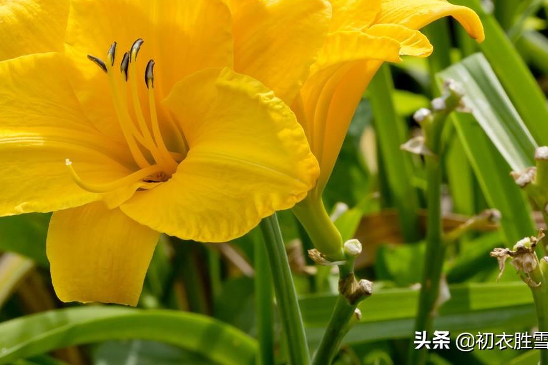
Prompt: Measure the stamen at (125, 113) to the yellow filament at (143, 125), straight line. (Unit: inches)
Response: 0.2 in

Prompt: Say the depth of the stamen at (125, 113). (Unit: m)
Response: 0.261 m

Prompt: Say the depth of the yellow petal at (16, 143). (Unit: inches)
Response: 10.4 in

